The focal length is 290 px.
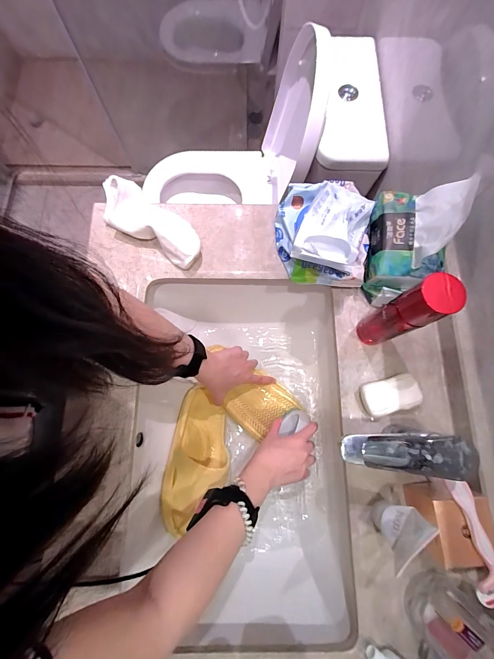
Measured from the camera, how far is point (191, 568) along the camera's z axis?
285 mm

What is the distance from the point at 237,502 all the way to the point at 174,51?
184.4 cm

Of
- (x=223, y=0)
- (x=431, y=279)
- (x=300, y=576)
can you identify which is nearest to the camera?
(x=431, y=279)

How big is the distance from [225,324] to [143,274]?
194mm

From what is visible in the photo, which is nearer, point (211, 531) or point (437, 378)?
point (211, 531)

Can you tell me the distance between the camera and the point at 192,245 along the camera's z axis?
17.84 inches

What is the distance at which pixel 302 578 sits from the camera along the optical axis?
0.473 meters

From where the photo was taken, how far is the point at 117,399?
42.9cm

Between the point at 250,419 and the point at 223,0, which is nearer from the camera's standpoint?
the point at 250,419

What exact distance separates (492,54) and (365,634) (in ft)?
3.558

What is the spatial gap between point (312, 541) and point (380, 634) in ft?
0.503

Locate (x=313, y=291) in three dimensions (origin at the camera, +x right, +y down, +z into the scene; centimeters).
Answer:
(12.6, -7.1, 54.5)

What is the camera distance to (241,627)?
41.4 centimetres

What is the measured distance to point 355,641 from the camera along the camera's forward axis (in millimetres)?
374

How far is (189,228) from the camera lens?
469 mm

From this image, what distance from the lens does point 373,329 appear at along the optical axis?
415 millimetres

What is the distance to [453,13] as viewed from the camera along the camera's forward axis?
2.136 feet

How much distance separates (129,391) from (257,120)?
1.951 m

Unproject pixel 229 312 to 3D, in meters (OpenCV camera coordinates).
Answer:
(-0.035, -0.035, 0.585)

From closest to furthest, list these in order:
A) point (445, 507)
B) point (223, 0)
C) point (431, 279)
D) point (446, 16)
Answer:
point (431, 279)
point (445, 507)
point (446, 16)
point (223, 0)

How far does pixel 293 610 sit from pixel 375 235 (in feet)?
1.921

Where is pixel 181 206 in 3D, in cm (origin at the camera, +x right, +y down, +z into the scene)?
(-11.6, -21.7, 51.0)

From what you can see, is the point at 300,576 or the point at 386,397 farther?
the point at 300,576
